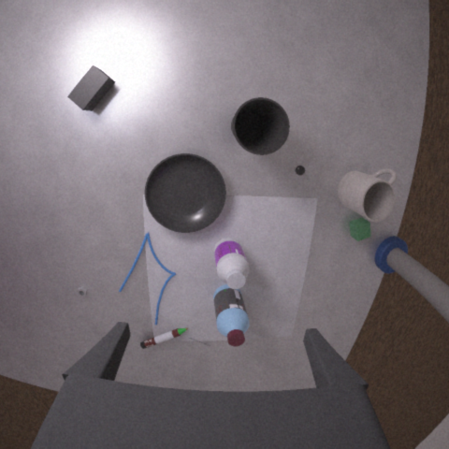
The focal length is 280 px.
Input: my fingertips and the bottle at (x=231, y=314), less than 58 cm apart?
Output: yes
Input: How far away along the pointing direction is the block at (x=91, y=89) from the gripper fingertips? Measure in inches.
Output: ~12.2 in
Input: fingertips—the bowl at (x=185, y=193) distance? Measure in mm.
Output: ~370 mm
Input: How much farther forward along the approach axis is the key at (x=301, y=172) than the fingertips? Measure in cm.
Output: ~39.0 cm
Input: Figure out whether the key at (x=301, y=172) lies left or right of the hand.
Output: right
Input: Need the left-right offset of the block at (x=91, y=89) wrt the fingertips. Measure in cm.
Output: left by 20.8 cm
